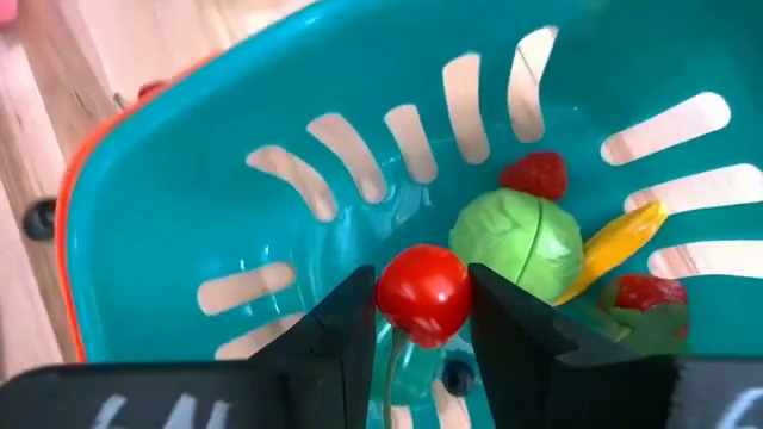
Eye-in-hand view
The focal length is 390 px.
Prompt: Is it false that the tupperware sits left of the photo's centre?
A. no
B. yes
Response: A

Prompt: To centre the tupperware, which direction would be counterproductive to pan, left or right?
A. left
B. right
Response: B

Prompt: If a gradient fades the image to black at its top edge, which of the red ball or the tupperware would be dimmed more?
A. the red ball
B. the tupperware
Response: B

